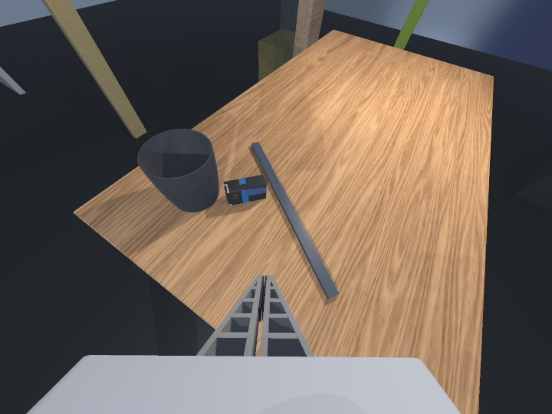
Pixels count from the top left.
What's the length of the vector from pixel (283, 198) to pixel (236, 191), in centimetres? approximately 7 cm
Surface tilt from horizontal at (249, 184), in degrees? approximately 2°
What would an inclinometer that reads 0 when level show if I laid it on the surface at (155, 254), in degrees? approximately 0°
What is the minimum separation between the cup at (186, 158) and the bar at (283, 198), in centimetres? approximately 8 cm
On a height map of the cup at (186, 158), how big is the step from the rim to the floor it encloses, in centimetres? approximately 8 cm
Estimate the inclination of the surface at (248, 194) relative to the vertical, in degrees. approximately 0°
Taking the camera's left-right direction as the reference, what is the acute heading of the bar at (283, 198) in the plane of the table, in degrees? approximately 67°
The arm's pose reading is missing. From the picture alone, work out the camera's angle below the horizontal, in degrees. approximately 58°
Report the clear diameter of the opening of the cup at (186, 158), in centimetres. approximately 8 cm
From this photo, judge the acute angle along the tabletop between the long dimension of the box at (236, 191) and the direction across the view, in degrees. approximately 16°
